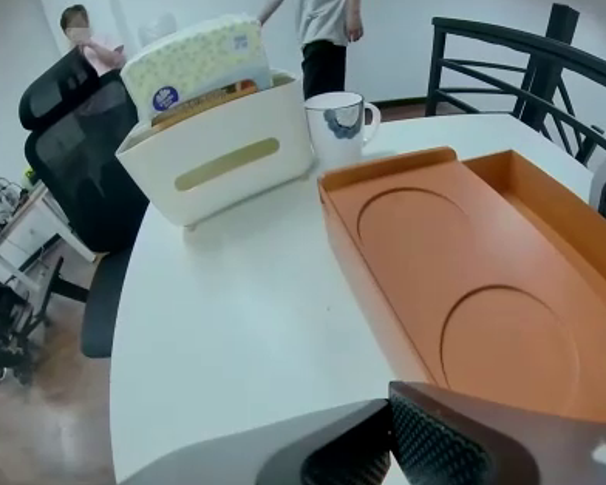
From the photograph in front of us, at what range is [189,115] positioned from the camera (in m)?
0.219

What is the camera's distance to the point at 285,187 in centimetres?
32.0

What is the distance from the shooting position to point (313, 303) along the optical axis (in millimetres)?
194

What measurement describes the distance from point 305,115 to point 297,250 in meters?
0.156

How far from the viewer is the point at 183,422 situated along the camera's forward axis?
153 mm

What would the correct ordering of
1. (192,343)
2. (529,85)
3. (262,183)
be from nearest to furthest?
(192,343) < (262,183) < (529,85)

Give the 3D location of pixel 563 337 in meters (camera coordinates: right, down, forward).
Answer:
(0.134, 0.048, 0.066)

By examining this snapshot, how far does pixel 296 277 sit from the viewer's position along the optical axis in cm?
21.6

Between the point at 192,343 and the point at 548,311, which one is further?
the point at 192,343

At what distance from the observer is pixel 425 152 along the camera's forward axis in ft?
0.583

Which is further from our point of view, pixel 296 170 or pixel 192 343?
pixel 296 170

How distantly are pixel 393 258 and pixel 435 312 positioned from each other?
0.040 metres

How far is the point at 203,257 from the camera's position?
0.864 feet

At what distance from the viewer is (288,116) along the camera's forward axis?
0.250m

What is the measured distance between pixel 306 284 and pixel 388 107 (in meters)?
2.576

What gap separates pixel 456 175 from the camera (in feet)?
0.544

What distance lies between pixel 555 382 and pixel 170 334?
28.7 centimetres

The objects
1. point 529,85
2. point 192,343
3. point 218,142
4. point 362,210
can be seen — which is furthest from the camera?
point 529,85

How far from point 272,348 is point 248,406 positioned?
0.047m

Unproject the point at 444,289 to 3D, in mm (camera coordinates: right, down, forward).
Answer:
(79, 26, 113)

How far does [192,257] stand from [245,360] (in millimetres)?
141

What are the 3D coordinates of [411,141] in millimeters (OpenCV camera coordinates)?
(169, -175, 350)
